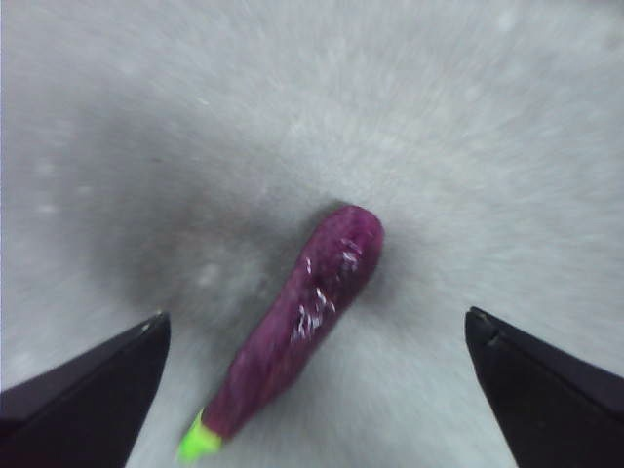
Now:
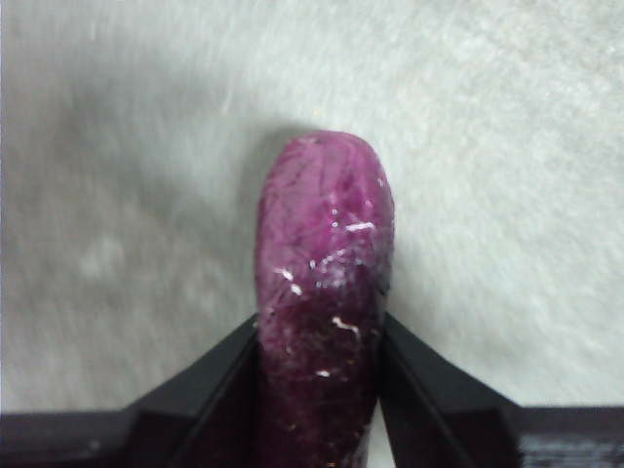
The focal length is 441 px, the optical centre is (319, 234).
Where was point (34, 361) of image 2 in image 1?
[177, 338]
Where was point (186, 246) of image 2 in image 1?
[248, 269]
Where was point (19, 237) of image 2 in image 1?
[165, 274]
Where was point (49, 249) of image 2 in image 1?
[180, 279]
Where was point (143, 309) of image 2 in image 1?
[229, 305]
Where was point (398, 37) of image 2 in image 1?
[347, 145]
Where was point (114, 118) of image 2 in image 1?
[207, 207]
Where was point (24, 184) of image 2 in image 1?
[165, 247]
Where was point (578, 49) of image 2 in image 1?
[445, 137]
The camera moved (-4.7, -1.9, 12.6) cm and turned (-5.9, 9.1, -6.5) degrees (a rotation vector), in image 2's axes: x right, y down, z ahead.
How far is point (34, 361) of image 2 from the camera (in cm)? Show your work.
In image 1: (177, 338)
Lens distortion: small
With the camera's turn undone = (177, 338) rotated by (5.9, -9.1, 6.5) degrees = (89, 275)
Disparity in y = 275 - 361 = -86 px
Pixels from centre = 275 - 234 = 41 px
Depth = (focal length * move down - pixels from centre * move ahead) / disparity = (441 * (-1.9) - 41 * 12.6) / (-86) = (-837.9 - 516.6) / (-86) = -1354.5 / (-86) = 15.8 cm
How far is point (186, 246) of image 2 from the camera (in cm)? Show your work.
In image 1: (248, 269)
Lens distortion: small
With the camera's turn undone = (248, 269) rotated by (5.9, -9.1, 6.5) degrees = (173, 211)
Disparity in y = 211 - 246 = -35 px
Pixels from centre = 211 - 234 = -23 px
Depth = (focal length * move down - pixels from centre * move ahead) / disparity = (441 * (-1.9) - (-23) * 12.6) / (-35) = (-837.9 - (-289.8)) / (-35) = -548.1 / (-35) = 15.7 cm
